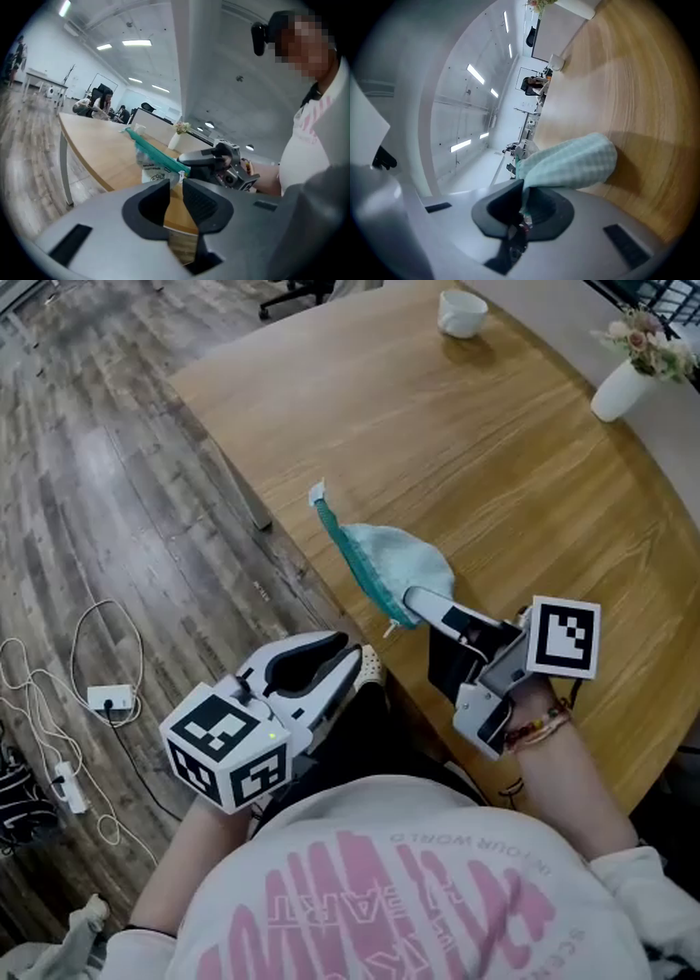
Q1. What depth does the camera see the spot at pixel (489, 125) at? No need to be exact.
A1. Approx. 5.6 m.

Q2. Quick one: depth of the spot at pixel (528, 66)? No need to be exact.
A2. Approx. 4.6 m.

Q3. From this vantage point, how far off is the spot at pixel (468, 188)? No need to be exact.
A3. Approx. 2.6 m.

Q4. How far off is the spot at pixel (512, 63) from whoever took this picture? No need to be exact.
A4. Approx. 4.6 m.

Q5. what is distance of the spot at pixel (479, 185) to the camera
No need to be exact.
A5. Approx. 3.0 m.

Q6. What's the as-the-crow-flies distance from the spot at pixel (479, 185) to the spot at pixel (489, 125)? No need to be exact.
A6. Approx. 4.0 m.

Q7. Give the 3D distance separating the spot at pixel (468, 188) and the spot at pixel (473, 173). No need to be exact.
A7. Approx. 0.9 m.

